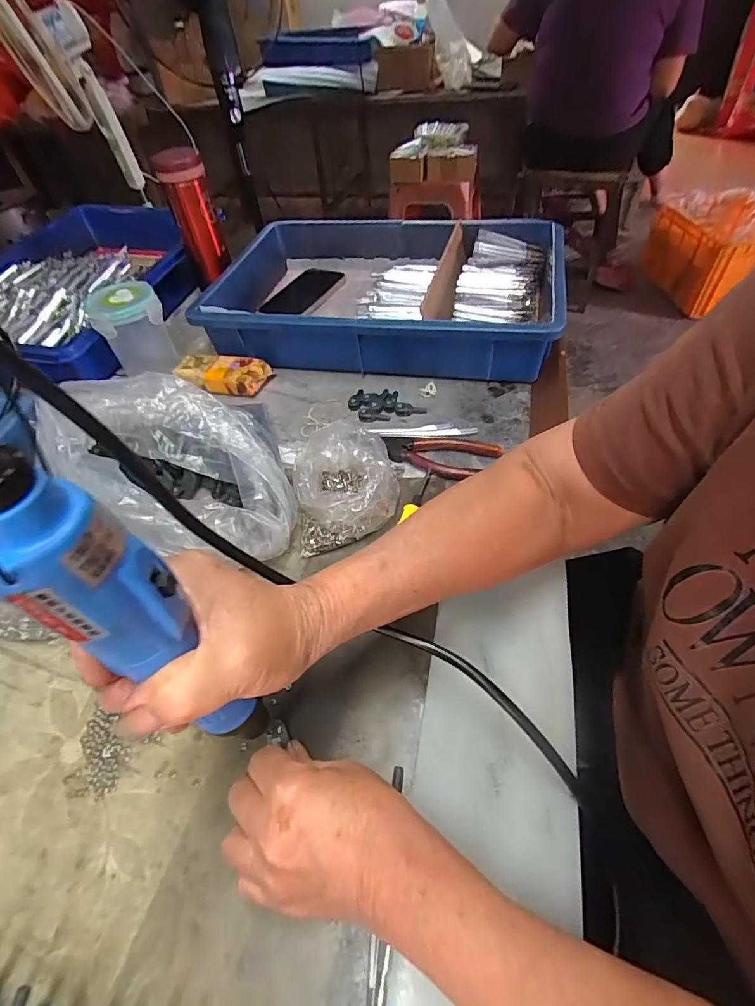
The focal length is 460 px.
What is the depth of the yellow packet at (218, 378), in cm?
57.1
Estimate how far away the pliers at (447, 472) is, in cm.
45.9
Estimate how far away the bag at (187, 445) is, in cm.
39.9
